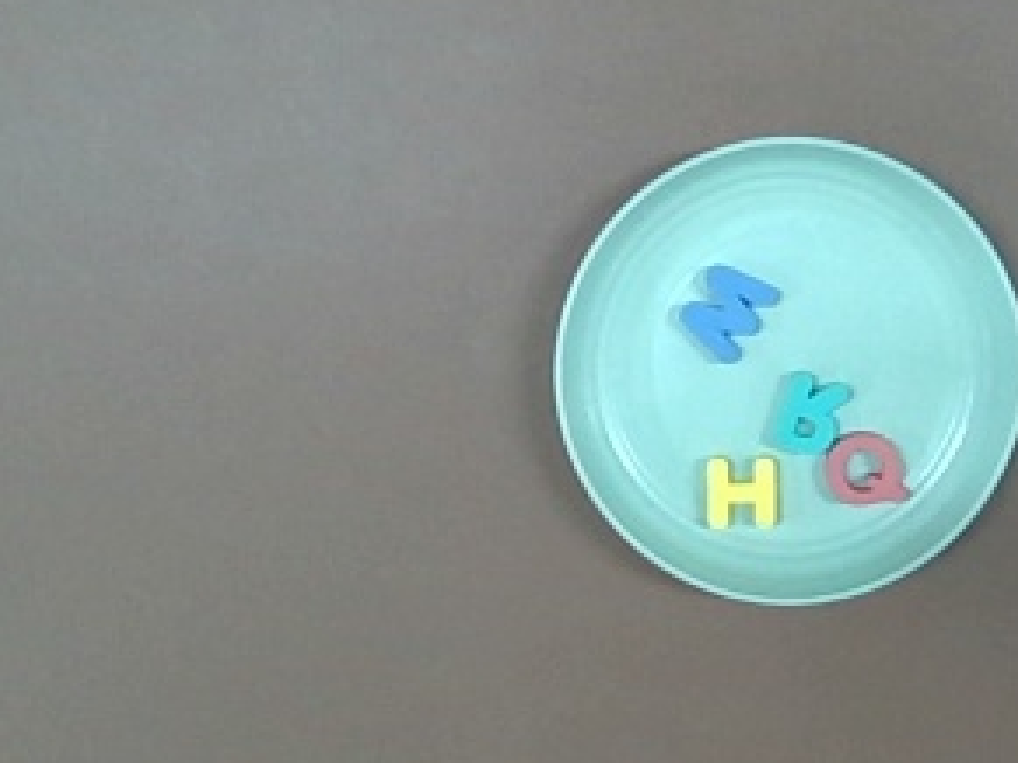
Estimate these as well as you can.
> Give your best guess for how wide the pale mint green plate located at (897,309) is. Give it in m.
Looks like 0.199m.
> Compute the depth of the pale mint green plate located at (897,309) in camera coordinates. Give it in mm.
It's roughly 594mm from the lens.
